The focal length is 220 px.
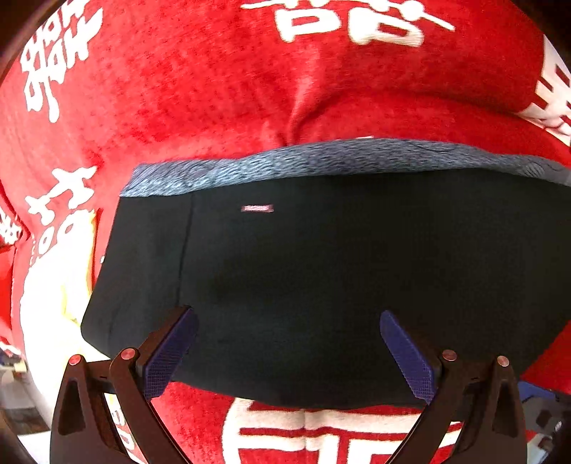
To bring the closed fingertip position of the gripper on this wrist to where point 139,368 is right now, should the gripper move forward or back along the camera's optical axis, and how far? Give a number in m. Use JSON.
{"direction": "back", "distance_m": 0.072}

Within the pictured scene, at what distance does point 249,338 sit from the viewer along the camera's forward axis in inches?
5.52

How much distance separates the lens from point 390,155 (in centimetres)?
14.8

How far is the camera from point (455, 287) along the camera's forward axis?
0.406 ft

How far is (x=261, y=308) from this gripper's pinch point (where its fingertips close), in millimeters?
24

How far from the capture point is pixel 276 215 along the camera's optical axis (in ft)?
0.539

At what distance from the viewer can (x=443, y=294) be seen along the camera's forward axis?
0.125 m

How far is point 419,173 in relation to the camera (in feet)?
0.492

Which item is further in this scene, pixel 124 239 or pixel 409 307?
pixel 124 239

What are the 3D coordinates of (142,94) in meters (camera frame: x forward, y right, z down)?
(0.176, -0.161, -0.171)

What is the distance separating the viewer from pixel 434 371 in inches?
2.25

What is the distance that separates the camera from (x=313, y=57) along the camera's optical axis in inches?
6.52

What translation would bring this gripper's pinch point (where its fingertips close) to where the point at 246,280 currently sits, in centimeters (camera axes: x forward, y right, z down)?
(2.3, -2.5, -0.7)

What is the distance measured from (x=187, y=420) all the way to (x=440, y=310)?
24.3cm

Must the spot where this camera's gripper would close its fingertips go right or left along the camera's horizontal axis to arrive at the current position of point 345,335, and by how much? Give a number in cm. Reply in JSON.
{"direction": "right", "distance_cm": 4.2}

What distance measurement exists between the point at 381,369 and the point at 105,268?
0.870ft

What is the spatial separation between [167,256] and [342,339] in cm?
15.2

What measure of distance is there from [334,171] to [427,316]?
0.128 metres

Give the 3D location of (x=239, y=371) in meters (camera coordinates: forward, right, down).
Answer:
(0.133, -0.030, 0.090)

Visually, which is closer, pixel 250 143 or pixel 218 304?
pixel 218 304

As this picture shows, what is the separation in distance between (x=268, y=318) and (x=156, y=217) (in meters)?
0.140

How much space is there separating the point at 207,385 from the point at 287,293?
3.68 inches

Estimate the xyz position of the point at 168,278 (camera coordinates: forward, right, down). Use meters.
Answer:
(0.164, -0.093, 0.031)

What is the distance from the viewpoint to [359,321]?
0.133m

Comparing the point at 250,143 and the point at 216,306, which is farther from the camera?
the point at 250,143
